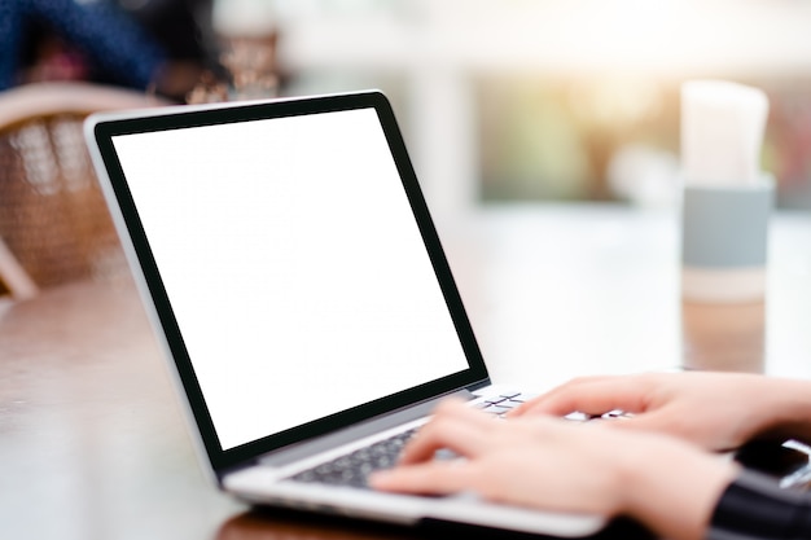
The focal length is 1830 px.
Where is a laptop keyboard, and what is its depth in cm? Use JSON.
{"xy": [385, 452], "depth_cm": 101.3}
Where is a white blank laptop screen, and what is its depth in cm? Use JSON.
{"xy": [290, 267], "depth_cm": 110.4}
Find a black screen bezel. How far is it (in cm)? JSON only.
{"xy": [161, 297], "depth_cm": 102.6}
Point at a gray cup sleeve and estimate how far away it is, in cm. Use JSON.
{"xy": [726, 224], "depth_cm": 158.0}
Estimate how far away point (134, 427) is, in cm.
115.6
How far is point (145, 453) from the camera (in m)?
1.098
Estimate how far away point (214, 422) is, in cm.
100.6
